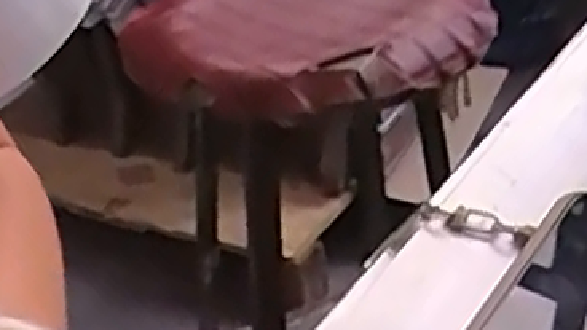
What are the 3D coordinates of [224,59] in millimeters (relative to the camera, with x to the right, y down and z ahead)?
(-63, -95, 953)

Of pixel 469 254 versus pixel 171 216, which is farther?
pixel 171 216

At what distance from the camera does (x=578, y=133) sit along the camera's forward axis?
61.2cm

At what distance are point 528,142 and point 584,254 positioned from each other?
22.9 cm

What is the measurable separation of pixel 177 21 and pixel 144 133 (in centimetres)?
75.2

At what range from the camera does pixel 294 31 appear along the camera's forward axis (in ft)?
3.30

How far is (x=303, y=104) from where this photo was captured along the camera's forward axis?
89.6cm

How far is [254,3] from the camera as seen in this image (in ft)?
3.50

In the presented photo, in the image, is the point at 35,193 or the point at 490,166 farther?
the point at 490,166

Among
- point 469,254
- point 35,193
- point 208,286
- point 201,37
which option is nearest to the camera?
point 35,193

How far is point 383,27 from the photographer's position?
3.193 feet

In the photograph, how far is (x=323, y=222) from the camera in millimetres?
1525

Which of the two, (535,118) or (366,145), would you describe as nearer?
(535,118)

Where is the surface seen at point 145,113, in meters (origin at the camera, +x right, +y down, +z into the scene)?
(-0.249, -0.086, 1.770)

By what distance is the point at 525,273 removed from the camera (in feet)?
1.41

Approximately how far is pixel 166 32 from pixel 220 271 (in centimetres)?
38.0

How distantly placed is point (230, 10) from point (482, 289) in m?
0.65

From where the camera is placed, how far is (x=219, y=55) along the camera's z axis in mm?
963

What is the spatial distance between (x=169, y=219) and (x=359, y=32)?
85.0 centimetres

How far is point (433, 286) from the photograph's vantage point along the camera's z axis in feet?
1.56

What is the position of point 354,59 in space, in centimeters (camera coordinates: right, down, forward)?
(5.3, -9.2, 92.1)

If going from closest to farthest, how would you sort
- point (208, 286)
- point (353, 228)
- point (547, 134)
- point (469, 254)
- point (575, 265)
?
point (575, 265) < point (469, 254) < point (547, 134) < point (208, 286) < point (353, 228)

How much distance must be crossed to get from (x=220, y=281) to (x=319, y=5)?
0.40 metres
